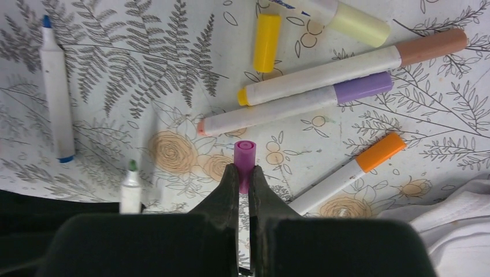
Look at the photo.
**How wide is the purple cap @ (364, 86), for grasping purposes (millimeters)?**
11 millimeters

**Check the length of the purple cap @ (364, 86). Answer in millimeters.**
30 millimeters

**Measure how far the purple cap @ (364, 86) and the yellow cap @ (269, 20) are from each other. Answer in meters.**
0.065 meters

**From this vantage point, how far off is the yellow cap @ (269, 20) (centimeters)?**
13.3 centimeters

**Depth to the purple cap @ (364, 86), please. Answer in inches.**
5.6 inches

